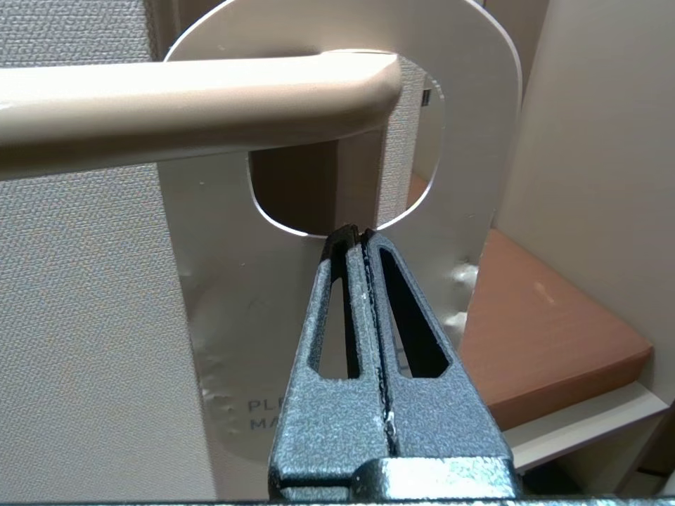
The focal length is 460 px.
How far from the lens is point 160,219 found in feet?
0.589

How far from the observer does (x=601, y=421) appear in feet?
2.487

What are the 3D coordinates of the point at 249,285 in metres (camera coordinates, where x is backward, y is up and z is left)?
(-0.144, -0.010, 0.028)

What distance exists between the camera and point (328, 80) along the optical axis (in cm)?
10.7

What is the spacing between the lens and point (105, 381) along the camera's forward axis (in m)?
0.205

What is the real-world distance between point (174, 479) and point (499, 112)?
0.252 m

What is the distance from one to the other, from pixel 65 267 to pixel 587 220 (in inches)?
36.25

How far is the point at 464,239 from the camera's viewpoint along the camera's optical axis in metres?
0.150

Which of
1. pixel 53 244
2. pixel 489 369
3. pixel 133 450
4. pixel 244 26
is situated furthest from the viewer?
pixel 489 369

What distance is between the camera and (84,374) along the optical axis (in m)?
0.199

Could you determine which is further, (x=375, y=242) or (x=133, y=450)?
(x=133, y=450)

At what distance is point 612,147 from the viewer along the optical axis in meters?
0.815

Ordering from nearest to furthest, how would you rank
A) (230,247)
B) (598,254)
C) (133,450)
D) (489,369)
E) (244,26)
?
(244,26) < (230,247) < (133,450) < (489,369) < (598,254)

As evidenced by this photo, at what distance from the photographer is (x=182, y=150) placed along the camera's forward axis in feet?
0.320

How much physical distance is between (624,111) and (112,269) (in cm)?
86.5

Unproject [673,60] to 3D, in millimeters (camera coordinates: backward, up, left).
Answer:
(-701, 286, -499)

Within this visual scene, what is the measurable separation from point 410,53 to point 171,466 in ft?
0.796

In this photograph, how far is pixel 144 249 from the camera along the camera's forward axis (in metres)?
0.182

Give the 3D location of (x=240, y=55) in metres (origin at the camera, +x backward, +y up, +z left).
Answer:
(-0.113, 0.049, 0.024)

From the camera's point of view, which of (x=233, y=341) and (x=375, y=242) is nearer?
(x=375, y=242)

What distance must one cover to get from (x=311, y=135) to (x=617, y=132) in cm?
86.3

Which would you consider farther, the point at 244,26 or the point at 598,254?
the point at 598,254

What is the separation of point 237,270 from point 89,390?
0.119m
